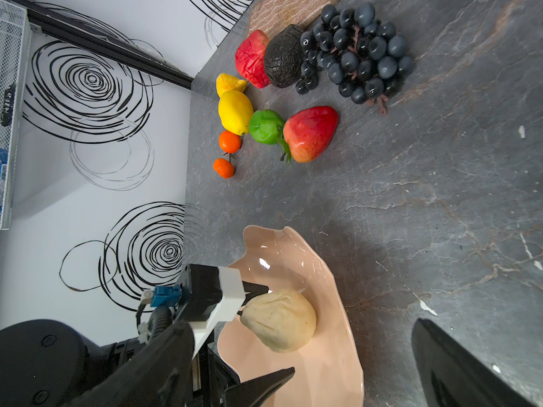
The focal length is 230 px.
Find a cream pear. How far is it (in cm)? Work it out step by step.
Position in the image: (280, 320)
Opposite edges: (258, 295), (307, 343)
Apparent span = sqrt((307 - 258)^2 + (343 - 295)^2) = 69 px
Real span: about 7.6 cm
Depth = focal length * real span / apparent span = 230 * 7.6 / 69 = 25.3 cm
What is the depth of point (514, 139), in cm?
17.0
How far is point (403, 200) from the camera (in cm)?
22.6
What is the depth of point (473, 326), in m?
0.180
